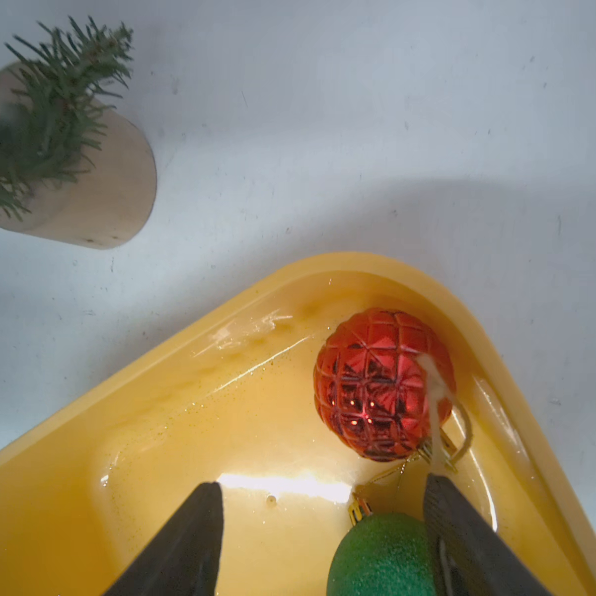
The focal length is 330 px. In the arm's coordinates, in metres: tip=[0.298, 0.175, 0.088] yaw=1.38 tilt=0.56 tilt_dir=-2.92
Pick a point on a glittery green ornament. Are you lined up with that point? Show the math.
Glittery green ornament: pixel (382, 557)
Where the gripper would land: (335, 420)
Gap right in the picture ≈ 0.021 m
Gap up in the picture ≈ -0.037 m
Picture right, in the arm's axes = (cos(yaw), sin(yaw)) = (cos(1.38), sin(1.38)) = (0.190, 0.982)
Picture up, in the arm's axes = (-sin(yaw), cos(yaw)) = (-0.982, 0.190)
Move = gap right * picture right + gap up * picture up = 0.021 * (0.190, 0.982) + (-0.037) * (-0.982, 0.190) = (0.040, 0.014) m
Goal = tip + move = (0.298, 0.175) + (0.040, 0.014) = (0.338, 0.189) m
Length of the move = sqrt(0.040^2 + 0.014^2) = 0.042 m
Lined up (within 0.02 m)? 0.042 >= 0.02, so no
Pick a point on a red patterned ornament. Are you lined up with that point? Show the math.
Red patterned ornament: pixel (382, 383)
Where the gripper would land: (335, 420)
Gap right in the picture ≈ 0.021 m
Gap up in the picture ≈ 0.027 m
Picture right, in the arm's axes = (cos(yaw), sin(yaw)) = (cos(1.38), sin(1.38)) = (0.190, 0.982)
Picture up, in the arm's axes = (-sin(yaw), cos(yaw)) = (-0.982, 0.190)
Move = gap right * picture right + gap up * picture up = 0.021 * (0.190, 0.982) + 0.027 * (-0.982, 0.190) = (-0.023, 0.026) m
Goal = tip + move = (0.298, 0.175) + (-0.023, 0.026) = (0.275, 0.201) m
Length of the move = sqrt((-0.023)^2 + 0.026^2) = 0.035 m
Lined up (within 0.02 m)? 0.035 >= 0.02, so no
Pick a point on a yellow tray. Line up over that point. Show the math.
Yellow tray: pixel (59, 465)
Where the gripper would land: (335, 420)
Gap right in the picture ≈ -0.138 m
Gap up in the picture ≈ -0.023 m
Picture right, in the arm's axes = (cos(yaw), sin(yaw)) = (cos(1.38), sin(1.38)) = (0.190, 0.982)
Picture up, in the arm's axes = (-sin(yaw), cos(yaw)) = (-0.982, 0.190)
Move = gap right * picture right + gap up * picture up = -0.138 * (0.190, 0.982) + (-0.023) * (-0.982, 0.190) = (-0.004, -0.140) m
Goal = tip + move = (0.298, 0.175) + (-0.004, -0.140) = (0.294, 0.035) m
Length of the move = sqrt((-0.004)^2 + (-0.140)^2) = 0.140 m
Lined up before moving (within 0.02 m)? 0.140 >= 0.02, so no
